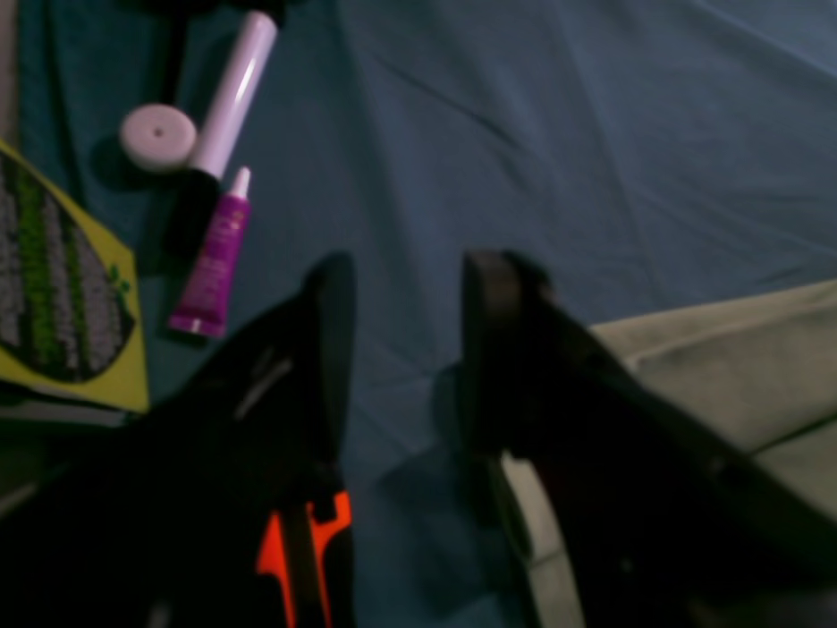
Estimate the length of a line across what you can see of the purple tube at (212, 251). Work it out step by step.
Physical span ≈ 6.7 cm
Edge pixels: (195, 333), (224, 195)
Apparent span = √((224 − 195)² + (333 − 195)²) = 141 px
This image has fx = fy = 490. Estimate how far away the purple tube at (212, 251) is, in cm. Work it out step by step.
Depth = focal length × physical span ÷ apparent span = 490 × 6.7 ÷ 141 = 23.3 cm
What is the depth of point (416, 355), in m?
0.245
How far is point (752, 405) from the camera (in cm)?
25.8
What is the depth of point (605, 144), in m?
0.287
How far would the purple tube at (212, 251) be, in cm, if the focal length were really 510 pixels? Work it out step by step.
Depth = focal length × physical span ÷ apparent span = 510 × 6.7 ÷ 141 = 24.2 cm
